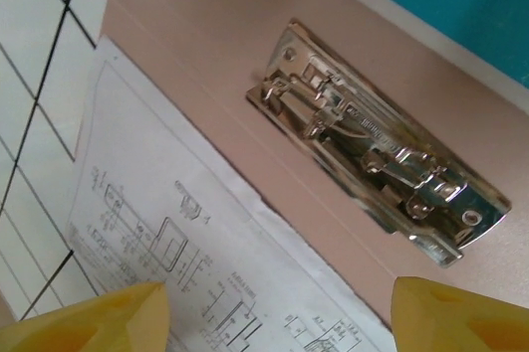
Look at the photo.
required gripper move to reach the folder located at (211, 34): 2.8 centimetres left, then 4.4 centimetres up, then 11.2 centimetres forward
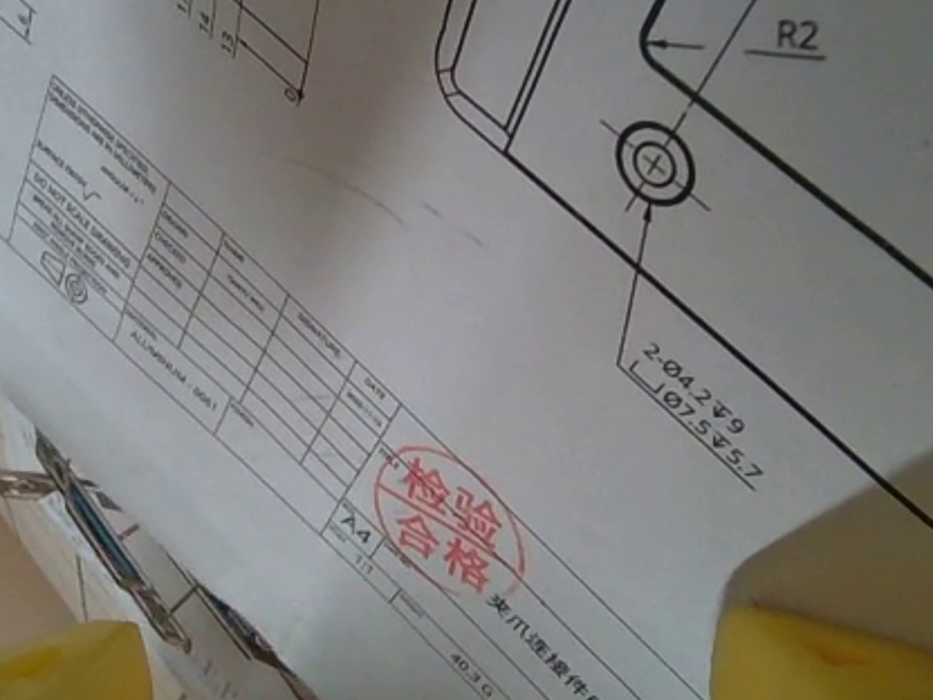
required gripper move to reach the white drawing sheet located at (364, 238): 0.7 centimetres left, then 3.7 centimetres up, then 2.8 centimetres forward
